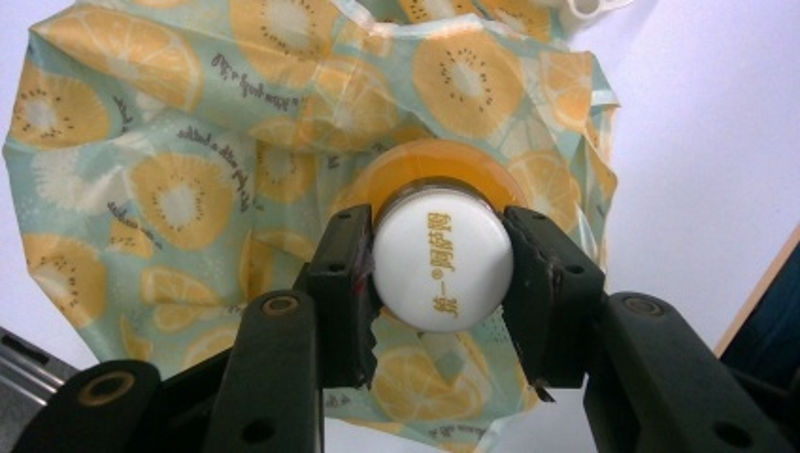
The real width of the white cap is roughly 1.2 in.
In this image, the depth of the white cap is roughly 3.6 in.
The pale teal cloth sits 7.1 in from the camera.
